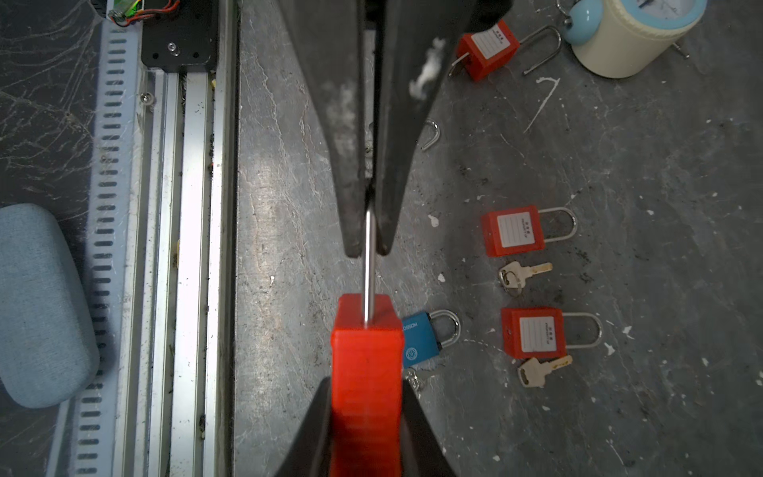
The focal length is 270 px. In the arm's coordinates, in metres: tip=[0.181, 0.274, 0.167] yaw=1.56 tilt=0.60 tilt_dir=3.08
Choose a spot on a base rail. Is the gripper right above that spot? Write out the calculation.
Base rail: pixel (186, 247)
Spot straight below the gripper: (361, 390)
Offset right in the picture ≈ -0.162 m
Offset up in the picture ≈ 0.063 m
Picture right, in the arm's axes = (cos(yaw), sin(yaw)) = (cos(1.56), sin(1.56)) = (0.011, 1.000)
Picture up, in the arm's axes = (-sin(yaw), cos(yaw)) = (-1.000, 0.011)
Move = offset right × picture right + offset up × picture up = -0.162 × (0.011, 1.000) + 0.063 × (-1.000, 0.011) = (-0.065, -0.161) m
New position = tip + move = (0.181, 0.274) + (-0.065, -0.161) = (0.116, 0.113) m
Length of the move = √((-0.065)² + (-0.161)²) = 0.174 m
Lined up (within 0.02 m)? 0.174 ≥ 0.02, so no
